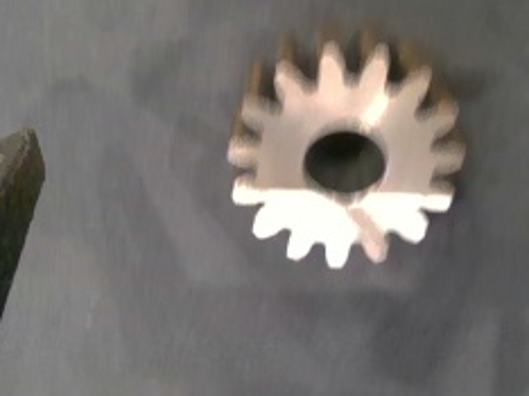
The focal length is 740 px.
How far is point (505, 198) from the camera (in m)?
0.165
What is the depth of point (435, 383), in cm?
19.0
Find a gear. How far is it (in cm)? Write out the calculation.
Pixel: (347, 150)
Opposite edges: (328, 42), (358, 244)
Size in the image = √((358 - 328)² + (244 - 42)²) = 204 px
Actual size ≈ 3.9 cm
Distance = focal length · actual size / size in the image = 740 · 3.9 / 204 = 14.1 cm
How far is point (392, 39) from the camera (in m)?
0.149
